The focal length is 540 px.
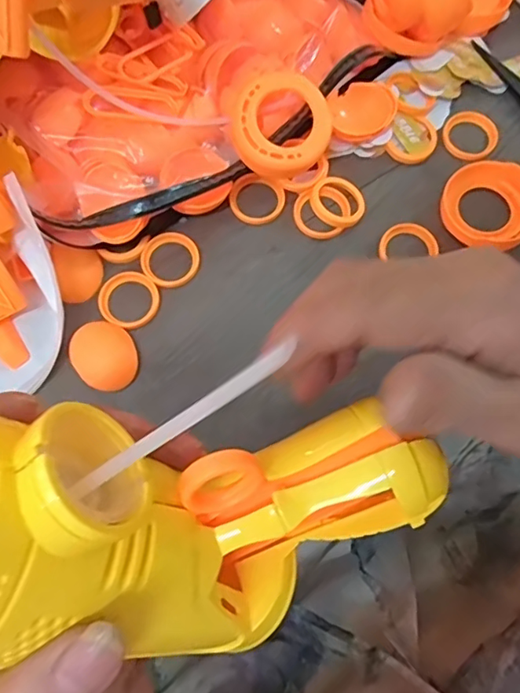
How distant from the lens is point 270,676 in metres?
0.326

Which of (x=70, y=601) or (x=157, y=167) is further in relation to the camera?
(x=157, y=167)

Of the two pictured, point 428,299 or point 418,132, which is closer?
point 428,299

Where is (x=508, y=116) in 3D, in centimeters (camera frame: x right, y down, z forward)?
(17.1, -15.8, 37.0)

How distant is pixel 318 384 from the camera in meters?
0.200

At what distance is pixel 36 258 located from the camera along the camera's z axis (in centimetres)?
30.0

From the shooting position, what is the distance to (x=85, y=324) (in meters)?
0.315

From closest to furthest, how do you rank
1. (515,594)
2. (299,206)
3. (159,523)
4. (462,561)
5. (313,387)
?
(159,523)
(313,387)
(515,594)
(462,561)
(299,206)

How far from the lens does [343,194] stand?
13.48 inches

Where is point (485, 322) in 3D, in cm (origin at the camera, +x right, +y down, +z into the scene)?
(6.0, -0.6, 14.2)

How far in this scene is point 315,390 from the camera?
201mm

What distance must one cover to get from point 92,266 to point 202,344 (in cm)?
8.3

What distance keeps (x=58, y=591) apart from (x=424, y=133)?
341 mm

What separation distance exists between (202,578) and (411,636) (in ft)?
0.493

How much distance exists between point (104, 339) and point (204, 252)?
0.265ft

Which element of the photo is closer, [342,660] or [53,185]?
[342,660]

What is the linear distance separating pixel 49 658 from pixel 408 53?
1.283 feet

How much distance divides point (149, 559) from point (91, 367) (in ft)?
0.604

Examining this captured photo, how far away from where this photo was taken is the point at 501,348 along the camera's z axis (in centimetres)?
14.2

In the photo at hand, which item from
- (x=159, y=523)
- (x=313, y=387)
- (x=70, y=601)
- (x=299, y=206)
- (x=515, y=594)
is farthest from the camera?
(x=299, y=206)

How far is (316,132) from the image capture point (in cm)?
31.2

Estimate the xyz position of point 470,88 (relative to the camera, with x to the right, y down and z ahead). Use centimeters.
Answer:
(14.5, -17.9, 37.2)

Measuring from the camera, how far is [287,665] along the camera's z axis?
1.050ft
